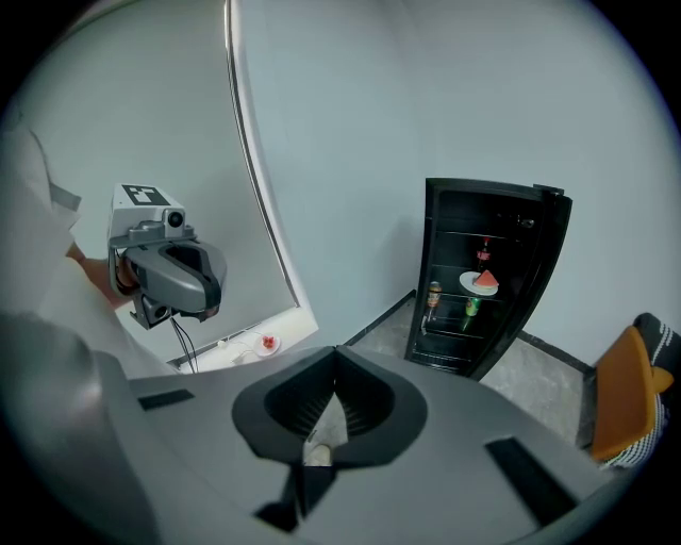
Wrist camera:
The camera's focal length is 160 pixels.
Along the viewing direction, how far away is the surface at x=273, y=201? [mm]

510mm

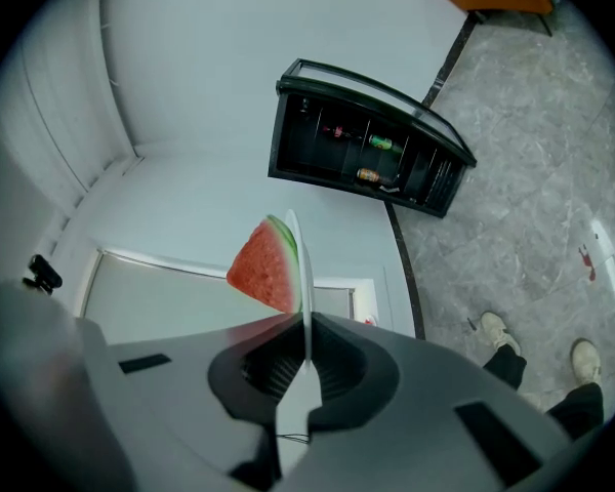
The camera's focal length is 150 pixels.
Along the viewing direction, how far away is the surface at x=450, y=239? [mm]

705mm

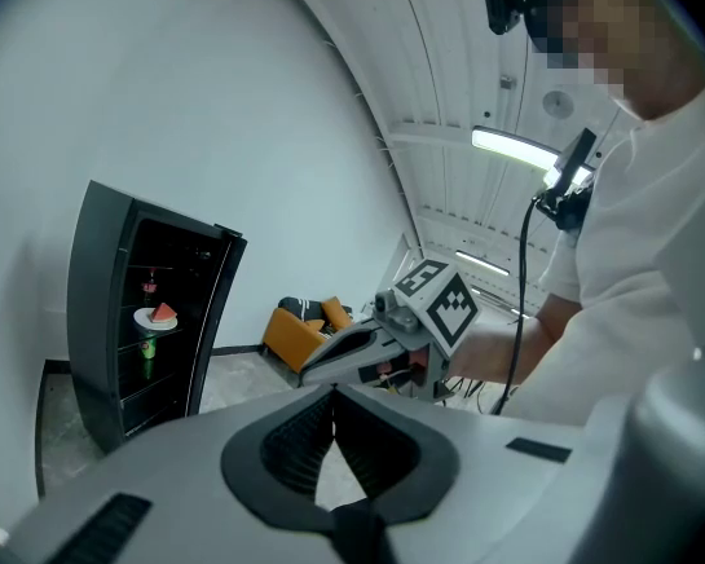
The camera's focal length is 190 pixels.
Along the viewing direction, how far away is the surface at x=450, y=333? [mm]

175mm

